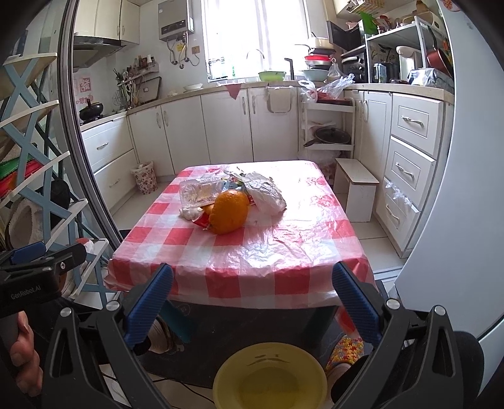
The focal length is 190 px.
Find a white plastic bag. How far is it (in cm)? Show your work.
Pixel: (266, 192)
Edge pixels: (250, 172), (278, 213)
Size in pixels = sqrt((278 - 250)^2 + (213 - 172)^2) = 50 px
Real size ≈ 11.4 cm
Depth = focal length * real size / size in pixels = 190 * 11.4 / 50 = 43.3 cm
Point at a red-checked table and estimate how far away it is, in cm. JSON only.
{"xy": [283, 251], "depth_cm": 32.4}
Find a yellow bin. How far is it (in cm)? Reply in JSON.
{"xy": [269, 376], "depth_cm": 41.4}
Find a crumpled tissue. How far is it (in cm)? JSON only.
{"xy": [187, 213], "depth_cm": 43.8}
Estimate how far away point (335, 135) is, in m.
1.231
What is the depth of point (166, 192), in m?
0.569
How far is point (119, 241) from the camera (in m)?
0.686
